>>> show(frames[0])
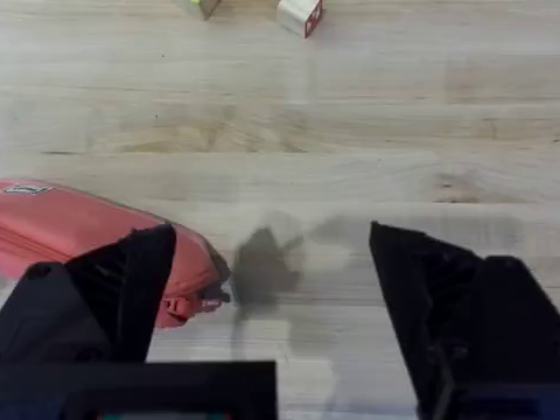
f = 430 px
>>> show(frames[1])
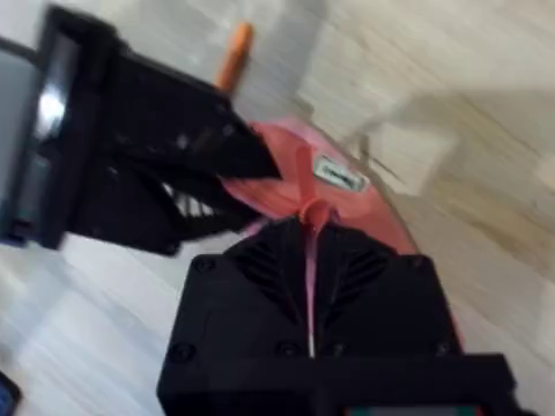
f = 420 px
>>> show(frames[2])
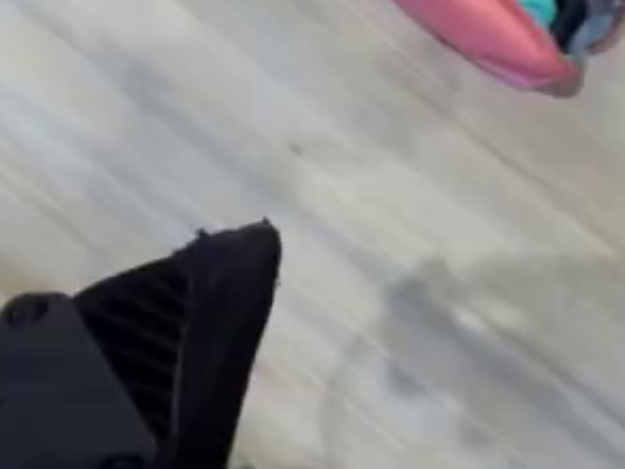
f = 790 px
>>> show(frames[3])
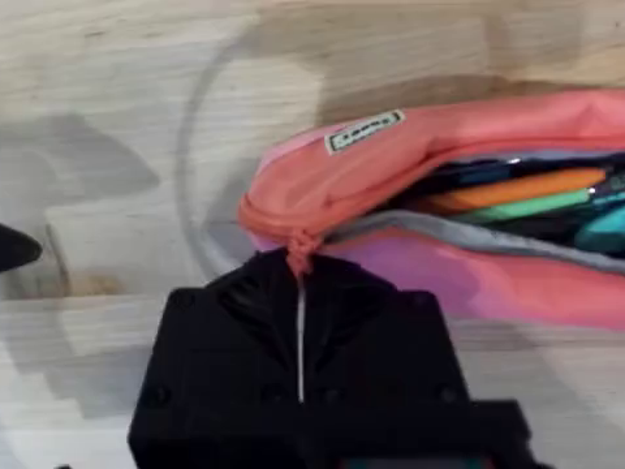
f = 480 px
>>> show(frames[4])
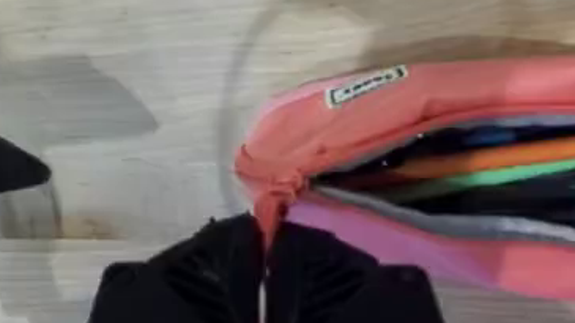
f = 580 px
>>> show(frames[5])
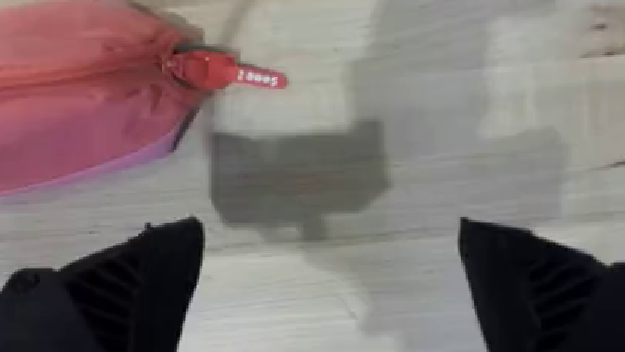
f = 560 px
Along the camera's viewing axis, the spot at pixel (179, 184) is 31.2 centimeters out.
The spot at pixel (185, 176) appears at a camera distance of 31.1 centimeters.
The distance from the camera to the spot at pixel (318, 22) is 29.1 centimeters.
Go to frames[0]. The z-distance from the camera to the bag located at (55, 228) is 31.5 centimeters.
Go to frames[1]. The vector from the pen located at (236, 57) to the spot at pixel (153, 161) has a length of 13.4 centimeters.
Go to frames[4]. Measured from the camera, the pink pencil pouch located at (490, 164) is 25.9 centimeters away.
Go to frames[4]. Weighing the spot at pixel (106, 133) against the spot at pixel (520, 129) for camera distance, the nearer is the spot at pixel (520, 129).
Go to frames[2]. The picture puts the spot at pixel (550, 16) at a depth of 45.9 centimeters.
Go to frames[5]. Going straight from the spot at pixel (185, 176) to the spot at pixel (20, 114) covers 9.2 centimeters.
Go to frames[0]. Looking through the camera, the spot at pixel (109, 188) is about 39.8 centimeters away.
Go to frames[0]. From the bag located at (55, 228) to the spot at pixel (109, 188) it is 9.0 centimeters.
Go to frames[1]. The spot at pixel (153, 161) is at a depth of 20.5 centimeters.
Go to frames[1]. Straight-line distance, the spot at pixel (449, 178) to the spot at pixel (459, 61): 7.6 centimeters.
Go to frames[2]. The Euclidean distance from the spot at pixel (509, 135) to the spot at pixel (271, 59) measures 16.3 centimeters.
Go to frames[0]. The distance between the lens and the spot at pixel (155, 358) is 37.8 centimeters.
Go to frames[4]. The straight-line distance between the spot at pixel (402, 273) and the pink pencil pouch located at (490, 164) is 13.0 centimeters.
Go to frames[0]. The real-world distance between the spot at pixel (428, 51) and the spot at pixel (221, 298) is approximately 29.6 centimeters.
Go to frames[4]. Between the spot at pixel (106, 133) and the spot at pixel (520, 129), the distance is 21.4 centimeters.
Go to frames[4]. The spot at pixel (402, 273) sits 14.7 centimeters from the camera.
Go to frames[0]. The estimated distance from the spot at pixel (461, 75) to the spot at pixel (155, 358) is 37.8 centimeters.
